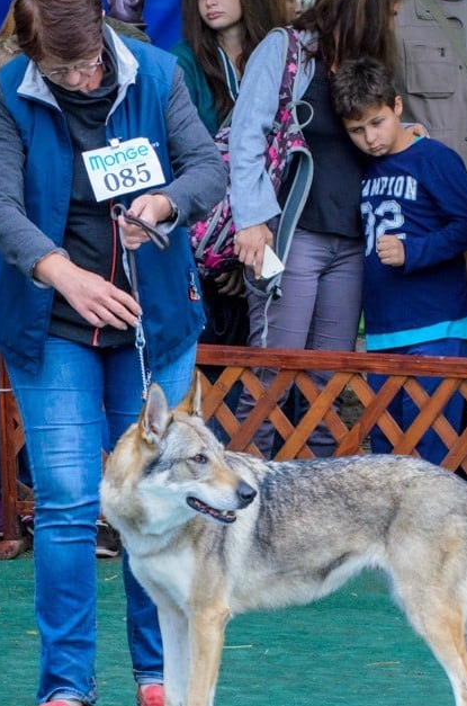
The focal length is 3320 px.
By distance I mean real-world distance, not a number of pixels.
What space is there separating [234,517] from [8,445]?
6318 mm

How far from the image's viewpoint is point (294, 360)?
14761mm

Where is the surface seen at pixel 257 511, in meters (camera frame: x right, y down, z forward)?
(0.07, 0.46, 9.70)

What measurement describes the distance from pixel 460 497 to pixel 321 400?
16.6 ft

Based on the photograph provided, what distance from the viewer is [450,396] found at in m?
14.6

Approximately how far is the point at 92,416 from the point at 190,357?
47 centimetres

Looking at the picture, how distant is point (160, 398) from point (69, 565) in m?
0.87

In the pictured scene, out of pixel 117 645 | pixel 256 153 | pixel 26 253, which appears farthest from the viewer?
pixel 256 153

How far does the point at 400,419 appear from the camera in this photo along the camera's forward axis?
15.1m

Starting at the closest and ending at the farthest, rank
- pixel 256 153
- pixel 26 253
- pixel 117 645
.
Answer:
pixel 26 253 < pixel 117 645 < pixel 256 153

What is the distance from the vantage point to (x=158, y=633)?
1010cm

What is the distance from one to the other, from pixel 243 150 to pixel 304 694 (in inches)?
158

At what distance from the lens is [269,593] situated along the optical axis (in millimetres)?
9786

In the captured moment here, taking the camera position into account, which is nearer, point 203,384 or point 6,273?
point 6,273

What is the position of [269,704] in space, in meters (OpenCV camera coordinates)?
(0.12, 1.13, 10.65)

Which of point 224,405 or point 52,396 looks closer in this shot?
point 52,396

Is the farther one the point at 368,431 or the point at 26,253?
the point at 368,431

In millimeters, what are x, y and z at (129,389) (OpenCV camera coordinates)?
(-303, 105, 9701)

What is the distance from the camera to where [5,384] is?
15.2m

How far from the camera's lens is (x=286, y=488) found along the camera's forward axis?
9.84 meters

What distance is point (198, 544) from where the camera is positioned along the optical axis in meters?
9.33

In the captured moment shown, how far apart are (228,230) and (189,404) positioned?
5.61 meters

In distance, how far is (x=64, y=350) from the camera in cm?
938
